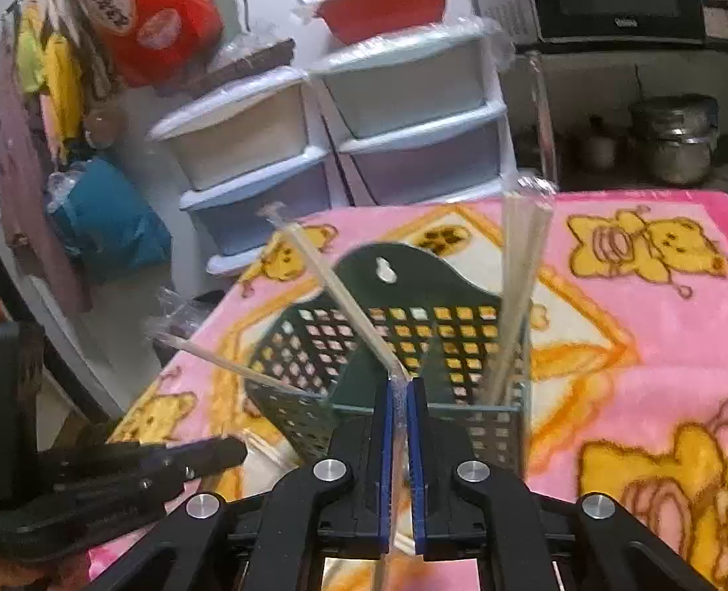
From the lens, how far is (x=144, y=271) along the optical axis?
112.3cm

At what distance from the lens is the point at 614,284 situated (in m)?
0.374

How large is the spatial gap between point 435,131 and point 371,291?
53.6 cm

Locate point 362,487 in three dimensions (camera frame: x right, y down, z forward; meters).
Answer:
(-0.001, 0.041, 0.080)

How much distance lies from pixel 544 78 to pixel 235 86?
0.571m

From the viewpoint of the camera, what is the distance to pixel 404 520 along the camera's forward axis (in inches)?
9.81

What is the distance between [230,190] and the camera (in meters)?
0.763

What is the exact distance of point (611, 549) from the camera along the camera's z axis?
0.051 meters

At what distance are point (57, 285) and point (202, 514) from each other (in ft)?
4.502

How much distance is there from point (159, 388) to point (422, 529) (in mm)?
499

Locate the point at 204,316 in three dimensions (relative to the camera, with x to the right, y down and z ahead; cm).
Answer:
(-47.3, 6.4, 113.8)

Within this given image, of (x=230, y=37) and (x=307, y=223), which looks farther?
(x=230, y=37)

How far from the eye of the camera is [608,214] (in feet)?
1.609

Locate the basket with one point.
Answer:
(403,333)

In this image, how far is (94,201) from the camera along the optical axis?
84.6cm

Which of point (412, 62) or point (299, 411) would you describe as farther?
point (412, 62)

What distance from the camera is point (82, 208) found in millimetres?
813

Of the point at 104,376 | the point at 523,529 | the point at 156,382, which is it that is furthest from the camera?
the point at 104,376
